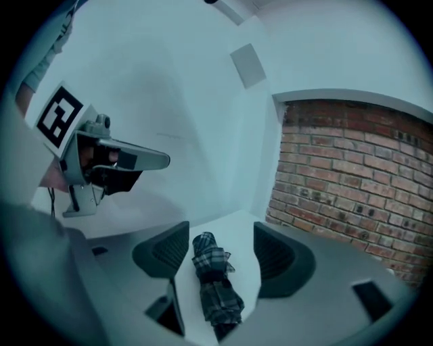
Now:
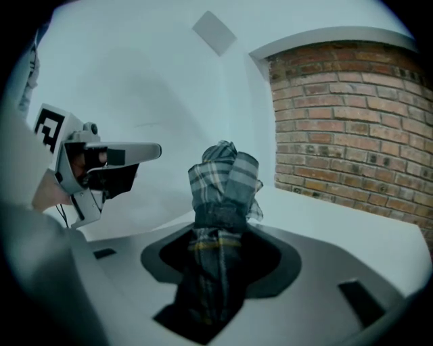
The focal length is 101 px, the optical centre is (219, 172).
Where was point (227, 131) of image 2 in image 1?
[231, 160]
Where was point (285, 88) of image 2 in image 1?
[294, 134]
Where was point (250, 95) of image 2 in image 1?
[264, 134]
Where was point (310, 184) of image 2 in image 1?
[298, 223]
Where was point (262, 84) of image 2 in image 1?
[275, 126]
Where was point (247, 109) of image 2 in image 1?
[258, 145]
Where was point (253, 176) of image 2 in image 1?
moved
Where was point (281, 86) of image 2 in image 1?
[292, 131]
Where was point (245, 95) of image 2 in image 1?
[259, 133]
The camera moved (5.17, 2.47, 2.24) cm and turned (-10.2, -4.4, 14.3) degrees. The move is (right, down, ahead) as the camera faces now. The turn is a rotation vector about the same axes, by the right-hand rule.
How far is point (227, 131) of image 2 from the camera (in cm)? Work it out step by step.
In image 1: (231, 160)
Lens distortion: small
Corrected for the turn = (231, 160) rotated by (10.2, 4.4, -14.3) degrees = (234, 137)
Disparity in x = 234 - 227 = 7 px, too small to triangulate
Depth by eye ≈ 51.4 cm
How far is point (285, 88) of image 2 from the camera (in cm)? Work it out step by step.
In image 1: (294, 134)
Lens distortion: too large to triangulate
Depth by eye ≈ 38.6 cm
